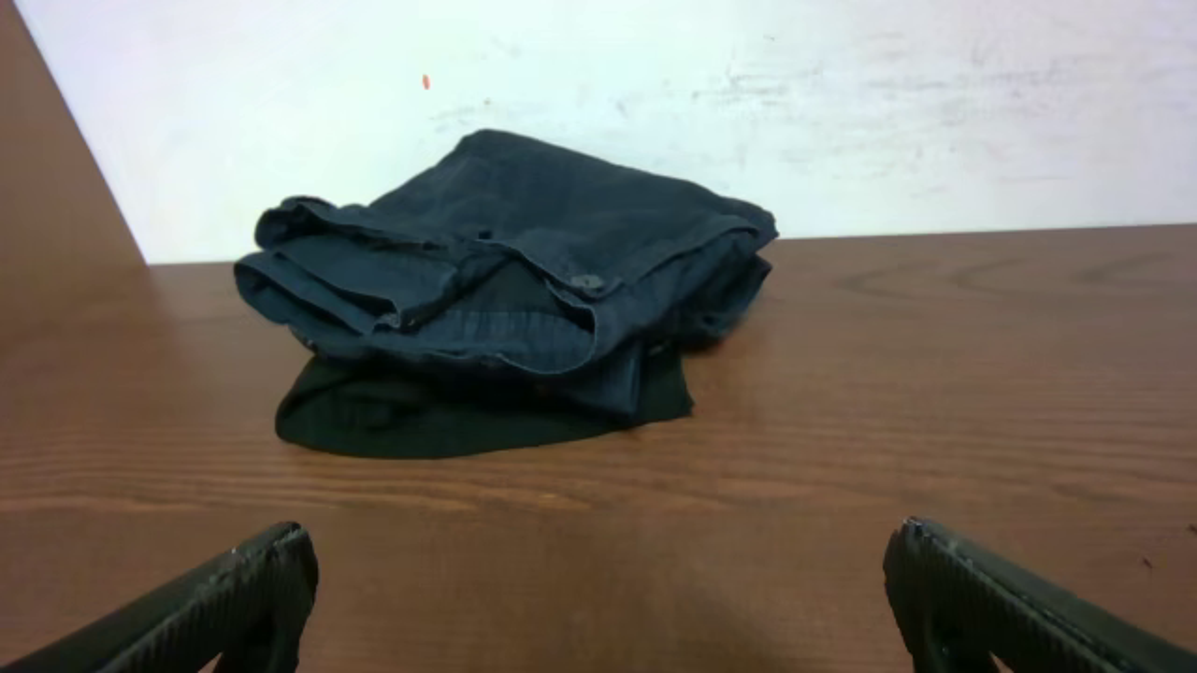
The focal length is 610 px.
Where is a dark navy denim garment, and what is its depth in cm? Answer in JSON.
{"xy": [547, 258], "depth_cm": 32.3}
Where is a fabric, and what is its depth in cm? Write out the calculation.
Location: (367, 410)
Endpoints: (279, 410), (688, 399)
Size in the image = sqrt((688 - 279)^2 + (410 - 399)^2) = 409 px
Physical size ≈ 25.6 cm
Depth = focal length * physical size / size in the image = 610 * 25.6 / 409 = 38.2 cm
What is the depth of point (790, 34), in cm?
50.8
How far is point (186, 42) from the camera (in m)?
0.539
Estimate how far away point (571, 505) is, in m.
0.326
